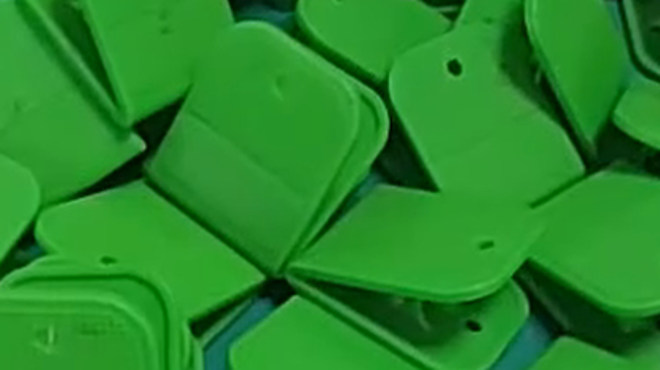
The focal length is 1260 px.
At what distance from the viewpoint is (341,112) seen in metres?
0.32

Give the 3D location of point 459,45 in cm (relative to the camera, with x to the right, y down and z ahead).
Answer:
(3.7, -4.0, 36.7)

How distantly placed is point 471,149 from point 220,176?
0.240ft

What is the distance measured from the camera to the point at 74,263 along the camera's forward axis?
299 millimetres

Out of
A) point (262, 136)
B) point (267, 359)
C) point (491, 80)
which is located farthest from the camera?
point (491, 80)

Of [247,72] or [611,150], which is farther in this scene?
[611,150]

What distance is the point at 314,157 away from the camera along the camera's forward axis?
0.32 meters

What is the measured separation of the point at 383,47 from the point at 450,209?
0.198 ft

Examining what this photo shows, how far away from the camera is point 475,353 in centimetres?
32.7

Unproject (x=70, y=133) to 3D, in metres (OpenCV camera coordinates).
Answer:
(-0.068, -0.014, 0.328)

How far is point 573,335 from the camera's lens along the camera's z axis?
341 mm

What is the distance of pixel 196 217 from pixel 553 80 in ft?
0.36

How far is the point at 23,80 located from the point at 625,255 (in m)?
0.16

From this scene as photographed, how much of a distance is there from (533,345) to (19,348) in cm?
13.9

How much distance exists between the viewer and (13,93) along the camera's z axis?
0.33 meters

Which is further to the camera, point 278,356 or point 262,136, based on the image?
point 262,136

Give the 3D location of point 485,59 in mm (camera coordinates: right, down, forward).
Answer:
(44, -36, 368)

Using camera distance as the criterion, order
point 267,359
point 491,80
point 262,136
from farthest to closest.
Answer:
point 491,80 → point 262,136 → point 267,359

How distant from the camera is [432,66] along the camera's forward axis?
0.36 m

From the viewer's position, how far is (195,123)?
33.5 centimetres

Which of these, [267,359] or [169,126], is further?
[169,126]

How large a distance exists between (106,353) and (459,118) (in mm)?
140

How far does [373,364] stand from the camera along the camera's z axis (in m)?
0.31
